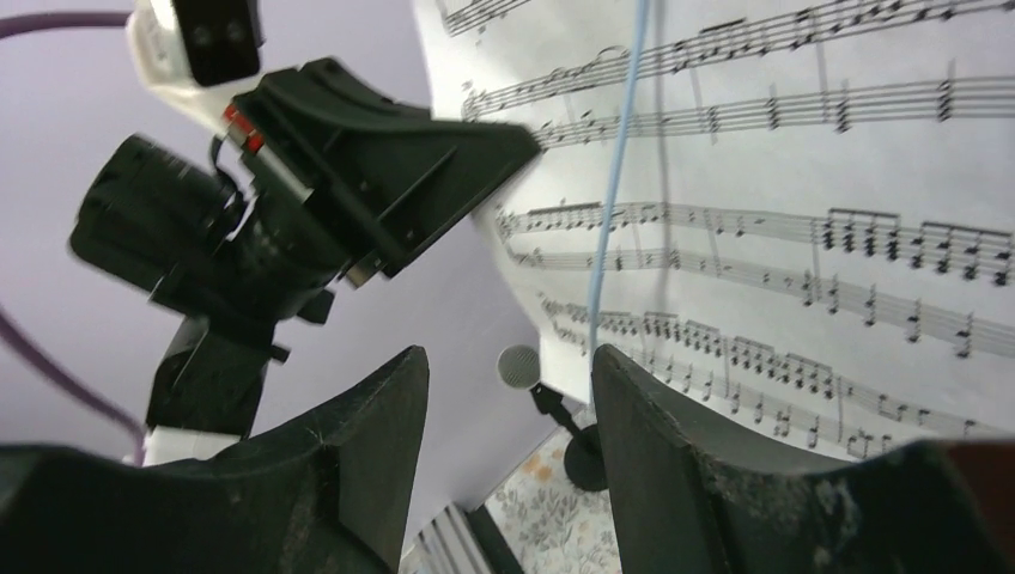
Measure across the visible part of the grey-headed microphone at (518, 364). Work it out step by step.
True size ≈ 4.9 cm
Endpoints: (518, 344), (518, 389)
Size in the image = 389 - 344 = 45 px
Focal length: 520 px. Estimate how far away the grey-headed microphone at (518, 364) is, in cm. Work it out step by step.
Depth = focal length × true size / size in the image = 520 × 4.9 / 45 = 56.6 cm
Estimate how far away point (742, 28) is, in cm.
12.5
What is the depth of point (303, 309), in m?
0.319
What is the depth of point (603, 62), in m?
0.164
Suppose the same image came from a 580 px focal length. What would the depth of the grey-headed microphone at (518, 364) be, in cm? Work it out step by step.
Depth = focal length × true size / size in the image = 580 × 4.9 / 45 = 63.2 cm
